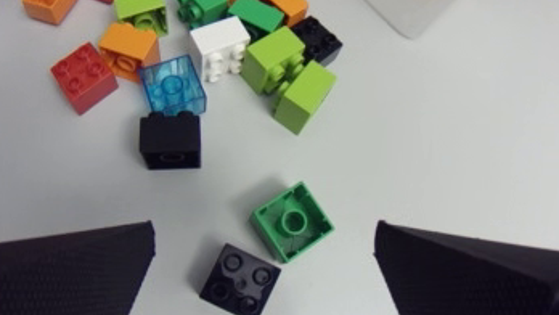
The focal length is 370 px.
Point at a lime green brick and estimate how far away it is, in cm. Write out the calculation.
Pixel: (272, 66)
Endpoints: (244, 78), (302, 44)
Size in the image = √((302 − 244)² + (78 − 44)²) = 67 px
True size ≈ 4.1 cm
Distance = focal length × true size ÷ size in the image = 370 × 4.1 ÷ 67 = 22.6 cm
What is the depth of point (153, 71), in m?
0.20
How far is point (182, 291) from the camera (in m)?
0.18
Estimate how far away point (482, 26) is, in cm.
30.8
